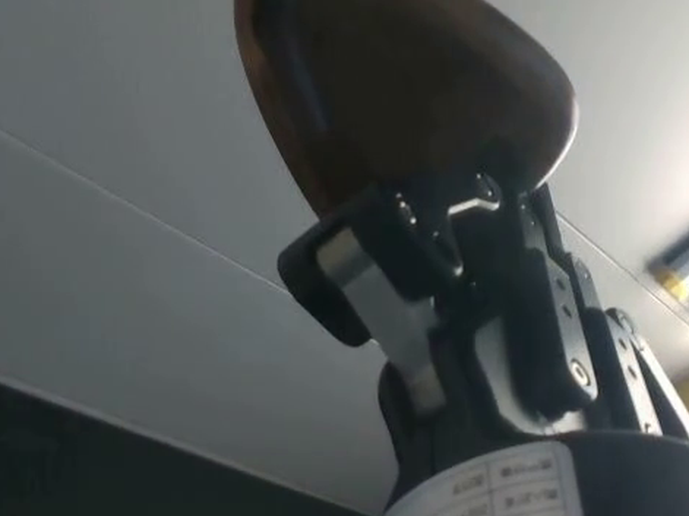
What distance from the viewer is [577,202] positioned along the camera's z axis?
1620 millimetres

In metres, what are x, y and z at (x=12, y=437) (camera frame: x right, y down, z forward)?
(-0.573, 0.312, 1.563)

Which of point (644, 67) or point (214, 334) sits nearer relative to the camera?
point (644, 67)

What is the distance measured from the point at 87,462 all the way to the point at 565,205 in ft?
3.268

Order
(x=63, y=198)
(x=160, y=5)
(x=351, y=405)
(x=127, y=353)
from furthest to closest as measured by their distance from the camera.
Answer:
(x=351, y=405) → (x=127, y=353) → (x=63, y=198) → (x=160, y=5)

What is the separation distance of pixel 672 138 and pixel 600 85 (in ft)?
0.658

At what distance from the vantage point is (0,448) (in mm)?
1538

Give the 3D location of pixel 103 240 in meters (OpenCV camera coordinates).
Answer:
(-0.383, -0.027, 1.443)

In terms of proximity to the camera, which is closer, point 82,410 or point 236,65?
point 236,65

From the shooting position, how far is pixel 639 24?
140.6 centimetres

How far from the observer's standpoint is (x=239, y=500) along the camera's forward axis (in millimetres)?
1869

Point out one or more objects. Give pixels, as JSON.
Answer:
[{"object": "cup", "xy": [397, 73]}]

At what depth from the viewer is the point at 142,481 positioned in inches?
67.57

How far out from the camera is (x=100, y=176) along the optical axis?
1.365 meters

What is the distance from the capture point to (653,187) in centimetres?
163.5

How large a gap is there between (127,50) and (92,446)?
784mm

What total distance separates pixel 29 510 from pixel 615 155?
1.178 m

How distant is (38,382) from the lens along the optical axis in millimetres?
1613
